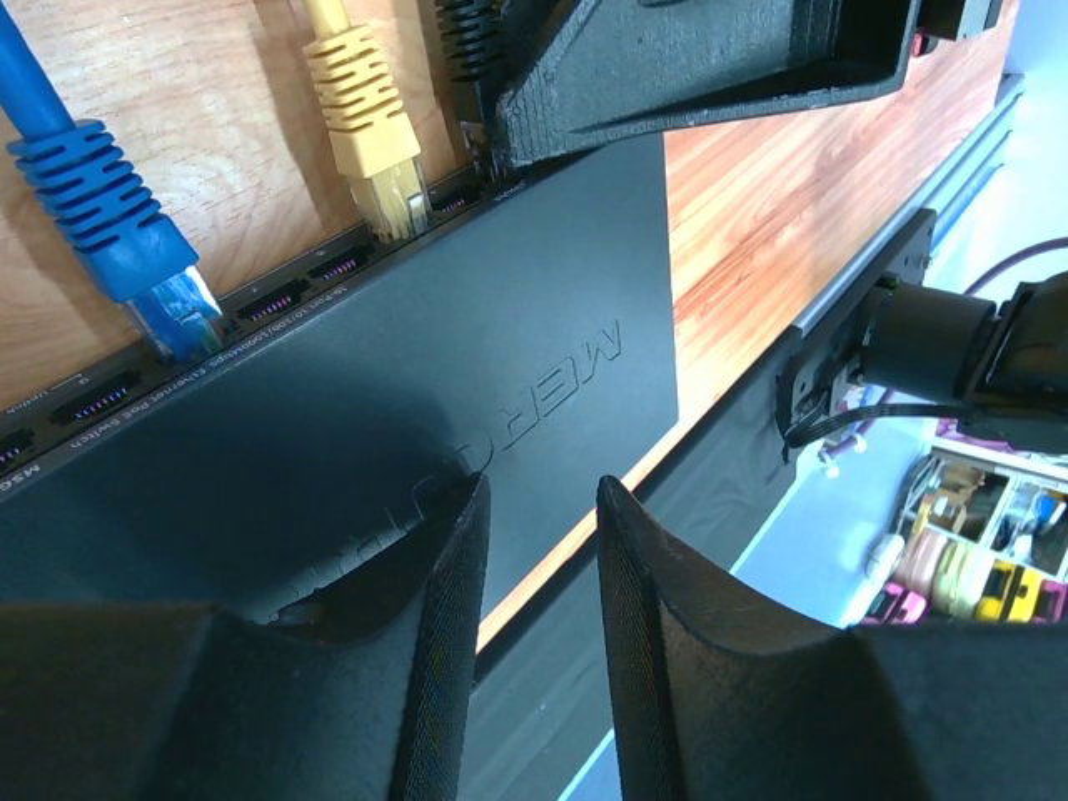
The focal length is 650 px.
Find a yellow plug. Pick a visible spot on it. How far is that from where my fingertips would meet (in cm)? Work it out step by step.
Where the fingertips would meet: at (540, 495), depth ≈ 14.9 cm
Yellow plug: at (372, 134), depth ≈ 11.1 cm
Forward = object depth − fingertip depth = 11.1 − 14.9 = -3.8 cm
Right of the fingertips ≈ -2.9 cm
Down from the fingertips ≈ -6.7 cm
Total distance = √(forward² + right² + down²) = √((-3.8)² + (-2.9)² + (-6.7)²) = 8.2 cm
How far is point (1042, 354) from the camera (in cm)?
30.4
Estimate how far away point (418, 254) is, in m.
0.117
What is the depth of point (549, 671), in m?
0.257
